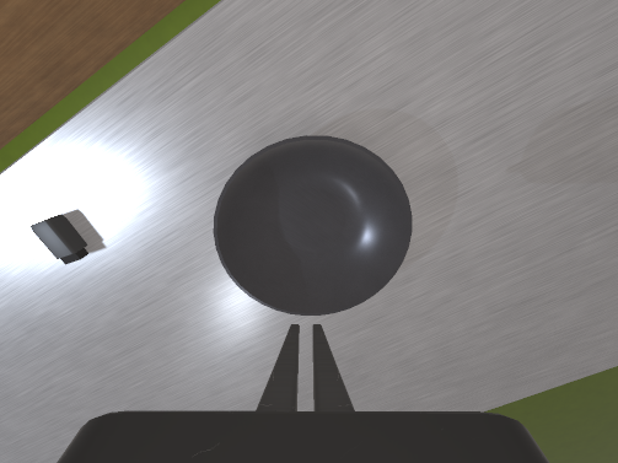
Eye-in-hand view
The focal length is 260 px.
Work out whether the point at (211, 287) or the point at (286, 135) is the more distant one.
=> point at (211, 287)
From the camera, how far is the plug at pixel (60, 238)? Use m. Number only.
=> 0.243
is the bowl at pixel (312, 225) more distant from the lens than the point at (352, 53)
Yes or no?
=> Yes.
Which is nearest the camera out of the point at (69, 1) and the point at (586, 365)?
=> point at (586, 365)
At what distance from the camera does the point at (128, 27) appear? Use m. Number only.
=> 0.695
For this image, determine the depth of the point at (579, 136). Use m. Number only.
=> 0.240
